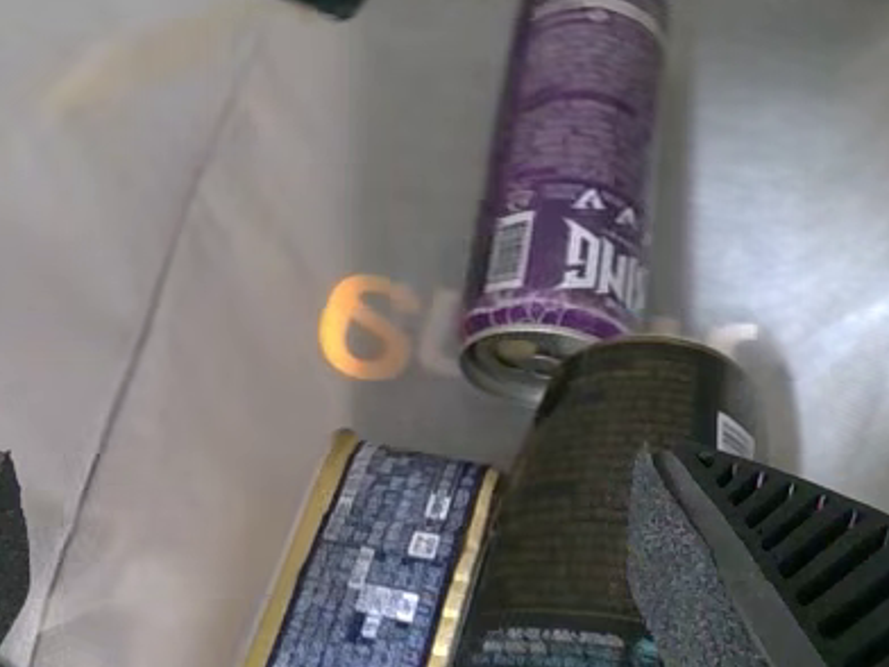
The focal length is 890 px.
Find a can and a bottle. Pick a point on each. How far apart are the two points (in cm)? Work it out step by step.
Can: at (577, 171), depth ≈ 26.6 cm
Bottle: at (572, 579), depth ≈ 20.8 cm
Offset across the image ≈ 11.2 cm
Depth offset = 26.6 - 20.8 = 5.8 cm
Total distance = √(offset across the image² + depth offset²) = √(11.2² + 5.8²) = 12.6 cm
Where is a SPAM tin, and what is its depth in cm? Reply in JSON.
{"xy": [373, 609], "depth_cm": 22.3}
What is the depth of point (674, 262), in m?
0.312
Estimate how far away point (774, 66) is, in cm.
33.8
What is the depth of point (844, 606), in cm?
8.1
